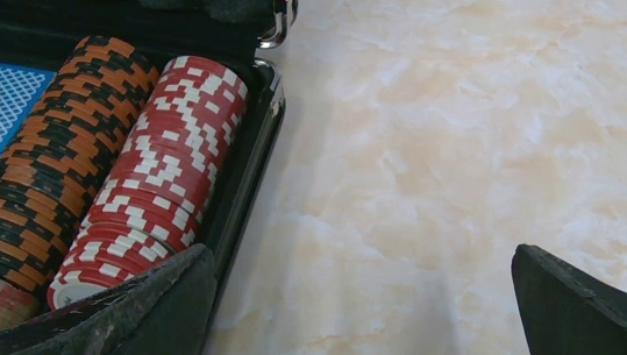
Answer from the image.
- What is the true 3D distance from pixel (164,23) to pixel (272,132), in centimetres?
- 7.0 centimetres.
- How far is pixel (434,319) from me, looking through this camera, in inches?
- 8.0 inches.
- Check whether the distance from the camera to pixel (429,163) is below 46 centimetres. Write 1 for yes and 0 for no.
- 1
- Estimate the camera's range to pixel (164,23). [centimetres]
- 24.3 centimetres.
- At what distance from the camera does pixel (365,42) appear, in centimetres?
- 29.3 centimetres.
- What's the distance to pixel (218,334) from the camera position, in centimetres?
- 20.7 centimetres.
